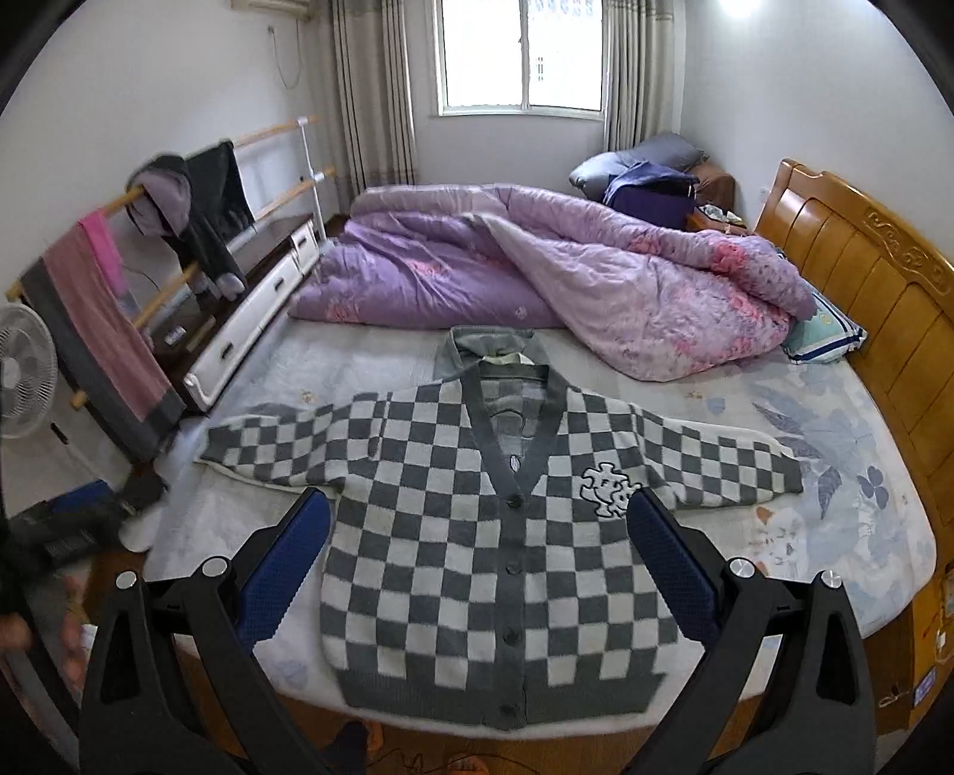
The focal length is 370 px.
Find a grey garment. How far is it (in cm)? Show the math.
Location: (465, 346)
Edge pixels: (436, 355), (538, 340)
Apparent size = √((538 - 436)² + (355 - 340)²) = 103 px
Physical size ≈ 24.7 cm
Distance = focal length · physical size / apparent size = 370 · 24.7 / 103 = 88.7 cm
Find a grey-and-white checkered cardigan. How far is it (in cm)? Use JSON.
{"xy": [488, 593], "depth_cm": 47.9}
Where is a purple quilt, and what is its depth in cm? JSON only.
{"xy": [663, 305], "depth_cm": 85.7}
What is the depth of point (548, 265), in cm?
91.0
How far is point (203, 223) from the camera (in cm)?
111.7
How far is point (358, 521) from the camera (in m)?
0.55
